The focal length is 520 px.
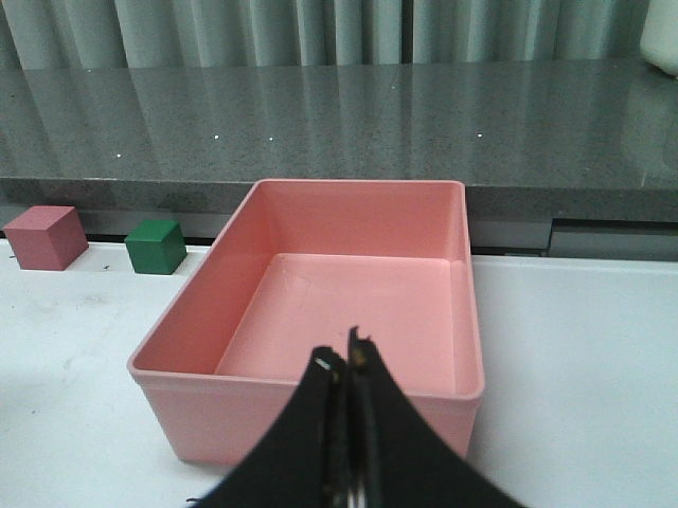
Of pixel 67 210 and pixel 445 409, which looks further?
pixel 67 210

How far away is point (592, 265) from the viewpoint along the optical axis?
0.607 m

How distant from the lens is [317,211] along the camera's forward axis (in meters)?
0.620

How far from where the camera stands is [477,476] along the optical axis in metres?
0.068

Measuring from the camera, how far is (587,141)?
69.3cm

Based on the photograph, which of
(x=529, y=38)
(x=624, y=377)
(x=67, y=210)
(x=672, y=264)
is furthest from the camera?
(x=529, y=38)

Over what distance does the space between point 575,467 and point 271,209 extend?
40.5 centimetres

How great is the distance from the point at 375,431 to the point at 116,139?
2.707ft

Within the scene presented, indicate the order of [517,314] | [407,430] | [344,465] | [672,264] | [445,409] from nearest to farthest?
[407,430] → [344,465] → [445,409] → [517,314] → [672,264]

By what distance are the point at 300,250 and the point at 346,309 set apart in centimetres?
12.9

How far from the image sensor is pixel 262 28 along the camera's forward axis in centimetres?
117.1

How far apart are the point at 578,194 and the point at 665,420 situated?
25.2 centimetres

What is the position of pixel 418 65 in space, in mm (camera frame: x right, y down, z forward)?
(180, -381, 1129)

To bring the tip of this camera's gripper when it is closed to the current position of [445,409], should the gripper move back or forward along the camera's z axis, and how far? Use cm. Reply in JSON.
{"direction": "forward", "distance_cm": 20.4}

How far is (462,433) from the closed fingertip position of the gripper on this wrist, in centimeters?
24.8

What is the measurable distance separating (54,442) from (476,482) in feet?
1.527

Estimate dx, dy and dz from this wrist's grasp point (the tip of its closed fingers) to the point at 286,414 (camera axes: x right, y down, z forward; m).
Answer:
(-0.011, -0.004, -0.032)

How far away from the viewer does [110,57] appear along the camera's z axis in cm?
129.5

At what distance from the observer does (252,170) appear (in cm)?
66.9

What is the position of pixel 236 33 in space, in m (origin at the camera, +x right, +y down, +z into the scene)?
(-0.231, -0.487, 1.226)

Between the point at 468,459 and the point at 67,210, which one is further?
the point at 67,210

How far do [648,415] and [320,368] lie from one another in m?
0.427

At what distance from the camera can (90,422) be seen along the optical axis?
450 millimetres

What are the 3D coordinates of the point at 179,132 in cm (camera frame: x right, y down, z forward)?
(-24.3, -17.0, 81.6)

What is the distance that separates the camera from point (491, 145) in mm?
701

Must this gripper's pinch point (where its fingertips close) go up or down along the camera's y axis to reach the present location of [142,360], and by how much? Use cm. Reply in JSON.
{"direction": "down", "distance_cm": 5.2}
